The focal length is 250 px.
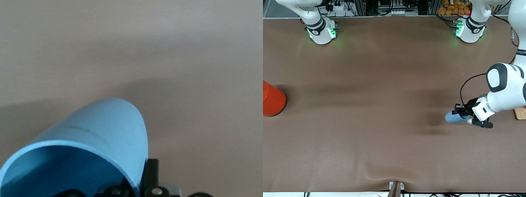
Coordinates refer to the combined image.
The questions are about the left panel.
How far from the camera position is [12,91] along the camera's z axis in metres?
0.28

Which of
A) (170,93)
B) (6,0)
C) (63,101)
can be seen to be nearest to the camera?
(6,0)

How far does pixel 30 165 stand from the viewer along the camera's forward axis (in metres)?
0.16

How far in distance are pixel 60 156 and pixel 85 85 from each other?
126 mm

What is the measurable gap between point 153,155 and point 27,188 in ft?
0.71

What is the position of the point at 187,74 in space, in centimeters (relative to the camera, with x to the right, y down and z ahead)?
(8.0, -3.4, 34.4)

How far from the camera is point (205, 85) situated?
35.8 centimetres

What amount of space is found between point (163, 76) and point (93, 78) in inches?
3.69

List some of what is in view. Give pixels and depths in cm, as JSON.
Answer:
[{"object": "cup", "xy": [80, 170], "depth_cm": 19.7}]

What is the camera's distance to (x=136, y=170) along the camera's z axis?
0.13m

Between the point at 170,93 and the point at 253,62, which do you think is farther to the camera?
the point at 253,62

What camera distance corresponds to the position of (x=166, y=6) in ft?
1.04

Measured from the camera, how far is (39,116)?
0.957ft

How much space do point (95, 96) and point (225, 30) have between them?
21.3 centimetres

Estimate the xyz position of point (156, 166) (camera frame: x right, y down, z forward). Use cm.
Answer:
(1.6, 4.2, 15.3)

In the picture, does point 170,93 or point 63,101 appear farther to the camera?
point 170,93

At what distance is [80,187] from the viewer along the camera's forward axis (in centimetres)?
18.7

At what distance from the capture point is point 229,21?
0.35 m
